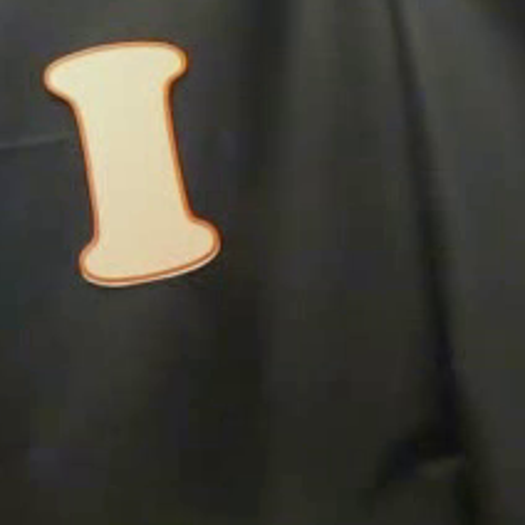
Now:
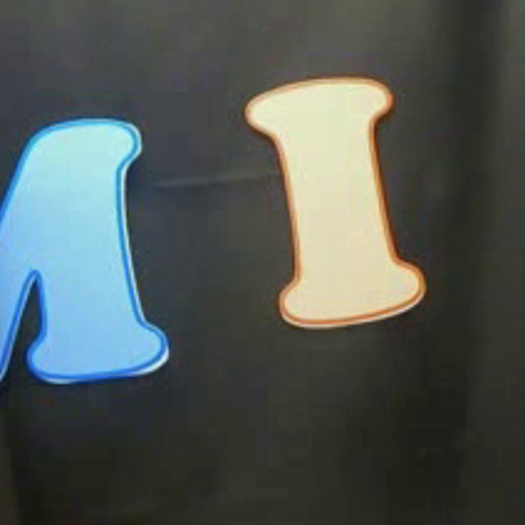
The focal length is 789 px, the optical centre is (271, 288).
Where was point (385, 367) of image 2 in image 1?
[183, 322]
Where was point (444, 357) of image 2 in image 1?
[239, 311]
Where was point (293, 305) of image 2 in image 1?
[93, 265]
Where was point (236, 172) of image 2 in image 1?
[34, 136]
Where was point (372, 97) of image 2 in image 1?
[168, 61]
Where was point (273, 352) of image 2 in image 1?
[76, 312]
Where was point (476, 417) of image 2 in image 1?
[272, 367]
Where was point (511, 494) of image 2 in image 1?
[310, 439]
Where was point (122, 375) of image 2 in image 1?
out of view
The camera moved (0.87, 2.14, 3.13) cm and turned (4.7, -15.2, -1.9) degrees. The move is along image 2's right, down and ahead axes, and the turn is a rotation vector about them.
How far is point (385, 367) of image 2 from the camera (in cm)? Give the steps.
Match in image 1: (183, 322)
Lens distortion: too large to triangulate
Depth by eye ≈ 86.6 cm
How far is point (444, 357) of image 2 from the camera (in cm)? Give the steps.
Match in image 1: (239, 311)
Lens distortion: too large to triangulate
Depth by eye ≈ 87.1 cm
